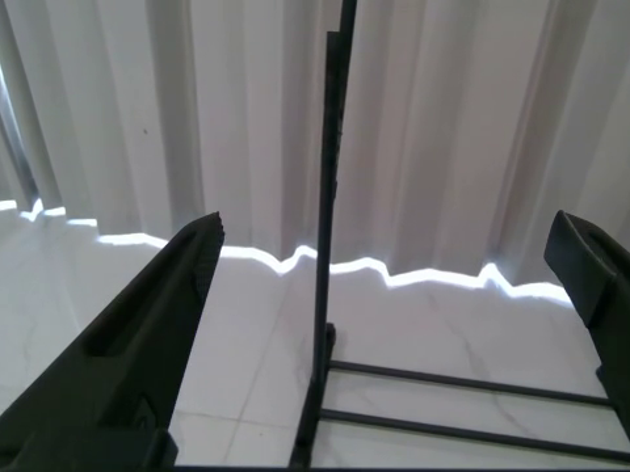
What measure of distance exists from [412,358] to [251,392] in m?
0.40

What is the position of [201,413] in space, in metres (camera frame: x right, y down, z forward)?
(-0.234, 0.374, 0.909)

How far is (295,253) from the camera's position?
4.584ft

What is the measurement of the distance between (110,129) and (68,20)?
0.970 ft

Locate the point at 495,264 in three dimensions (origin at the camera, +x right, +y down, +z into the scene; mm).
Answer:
(588, 93, 1335)

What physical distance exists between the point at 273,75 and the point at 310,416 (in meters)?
0.85

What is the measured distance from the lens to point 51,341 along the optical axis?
1.07m

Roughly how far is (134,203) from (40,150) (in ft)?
1.17

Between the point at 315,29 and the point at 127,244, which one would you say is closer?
the point at 315,29

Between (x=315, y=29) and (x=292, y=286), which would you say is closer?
(x=315, y=29)

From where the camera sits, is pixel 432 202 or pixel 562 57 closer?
pixel 562 57

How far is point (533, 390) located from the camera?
3.166 ft

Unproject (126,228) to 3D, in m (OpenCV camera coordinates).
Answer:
(-0.615, -0.022, 1.460)

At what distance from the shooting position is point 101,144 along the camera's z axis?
1.35 meters

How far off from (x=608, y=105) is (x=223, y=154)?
1070 millimetres

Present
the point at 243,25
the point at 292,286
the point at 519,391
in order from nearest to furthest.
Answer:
1. the point at 519,391
2. the point at 243,25
3. the point at 292,286

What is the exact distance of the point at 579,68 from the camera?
1.01 metres

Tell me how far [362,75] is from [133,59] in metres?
0.63

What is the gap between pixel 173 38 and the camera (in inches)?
46.12

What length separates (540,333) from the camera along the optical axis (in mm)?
1146

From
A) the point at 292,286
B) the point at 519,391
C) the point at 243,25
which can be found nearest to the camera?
the point at 519,391

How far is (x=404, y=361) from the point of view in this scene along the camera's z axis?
1053 millimetres

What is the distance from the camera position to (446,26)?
1.03m
